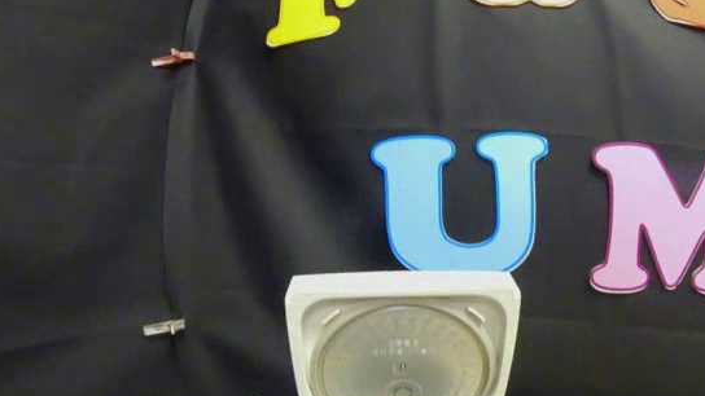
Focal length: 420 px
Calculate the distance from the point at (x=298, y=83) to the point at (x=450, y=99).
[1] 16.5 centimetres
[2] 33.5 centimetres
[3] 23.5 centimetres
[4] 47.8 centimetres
2
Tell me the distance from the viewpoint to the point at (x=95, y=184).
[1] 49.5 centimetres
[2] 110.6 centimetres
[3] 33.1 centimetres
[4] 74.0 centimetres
4
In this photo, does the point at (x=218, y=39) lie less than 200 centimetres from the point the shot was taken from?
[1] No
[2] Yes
2
